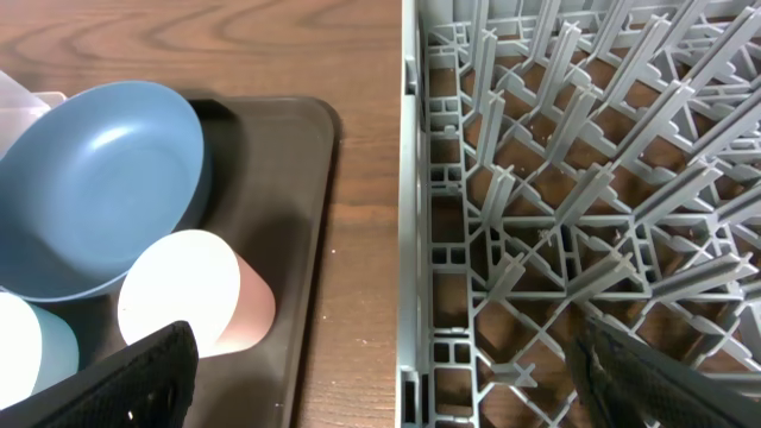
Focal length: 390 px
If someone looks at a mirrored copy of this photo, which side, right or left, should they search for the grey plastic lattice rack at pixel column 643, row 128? left
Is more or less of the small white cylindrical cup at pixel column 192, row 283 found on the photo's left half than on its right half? more
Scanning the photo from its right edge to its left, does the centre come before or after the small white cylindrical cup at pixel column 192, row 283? before
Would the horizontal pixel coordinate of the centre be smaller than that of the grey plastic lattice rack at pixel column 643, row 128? yes
